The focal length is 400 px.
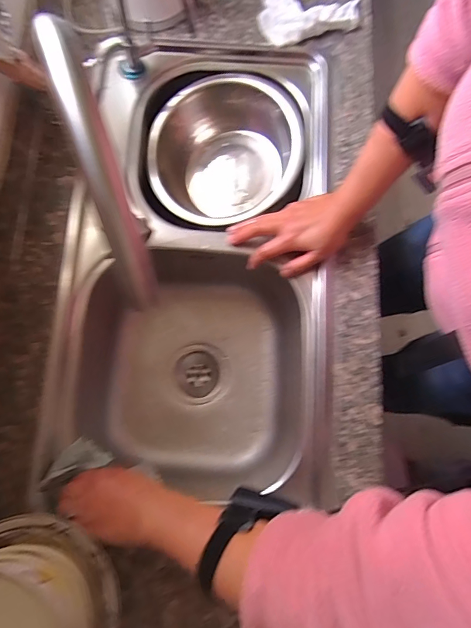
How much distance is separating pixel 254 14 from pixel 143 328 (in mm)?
598

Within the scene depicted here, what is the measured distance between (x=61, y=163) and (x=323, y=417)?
0.558 meters

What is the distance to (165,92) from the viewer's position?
692mm

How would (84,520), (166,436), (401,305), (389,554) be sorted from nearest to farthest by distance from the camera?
(389,554) < (84,520) < (166,436) < (401,305)

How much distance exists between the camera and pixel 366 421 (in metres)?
0.557

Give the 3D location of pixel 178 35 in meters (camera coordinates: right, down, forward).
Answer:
(-0.103, -0.487, 0.695)

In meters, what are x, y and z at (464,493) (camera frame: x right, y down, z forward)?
(0.137, 0.109, 0.242)

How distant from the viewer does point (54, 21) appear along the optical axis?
0.254 m

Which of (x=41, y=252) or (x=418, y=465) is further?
(x=418, y=465)

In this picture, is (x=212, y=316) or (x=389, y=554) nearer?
(x=389, y=554)

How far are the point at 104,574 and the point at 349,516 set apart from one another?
1.059ft

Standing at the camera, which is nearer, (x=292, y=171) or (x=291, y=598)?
(x=291, y=598)

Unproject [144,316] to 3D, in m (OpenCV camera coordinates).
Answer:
(-0.171, 0.005, 0.729)

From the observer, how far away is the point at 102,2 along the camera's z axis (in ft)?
2.391

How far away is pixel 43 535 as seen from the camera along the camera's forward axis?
1.462ft

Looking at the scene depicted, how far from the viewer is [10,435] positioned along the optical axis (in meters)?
0.530

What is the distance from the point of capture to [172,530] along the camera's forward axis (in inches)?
15.57

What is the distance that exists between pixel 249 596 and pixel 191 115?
0.719m

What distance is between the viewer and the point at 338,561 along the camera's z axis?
25.7 cm

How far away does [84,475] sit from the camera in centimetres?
48.7

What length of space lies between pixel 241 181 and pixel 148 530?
2.938 ft

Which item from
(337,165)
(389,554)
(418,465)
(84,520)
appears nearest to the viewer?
(389,554)

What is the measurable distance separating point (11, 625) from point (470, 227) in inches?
20.69
